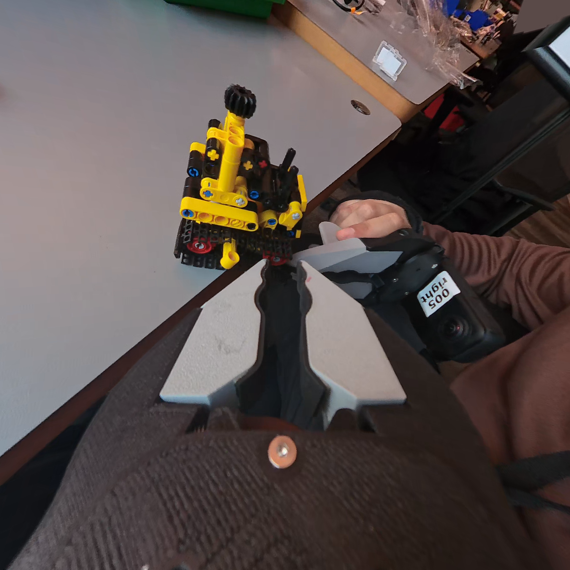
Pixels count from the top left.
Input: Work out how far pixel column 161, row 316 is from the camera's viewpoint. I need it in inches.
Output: approximately 4.9 in
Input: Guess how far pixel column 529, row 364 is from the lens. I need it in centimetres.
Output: approximately 21.6 cm
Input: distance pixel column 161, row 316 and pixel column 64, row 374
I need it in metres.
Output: approximately 0.043 m
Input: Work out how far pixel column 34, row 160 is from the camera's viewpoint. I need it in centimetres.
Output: approximately 13.9 cm
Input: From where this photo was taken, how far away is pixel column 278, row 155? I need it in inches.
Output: approximately 9.1 in
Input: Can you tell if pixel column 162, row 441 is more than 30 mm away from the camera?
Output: yep
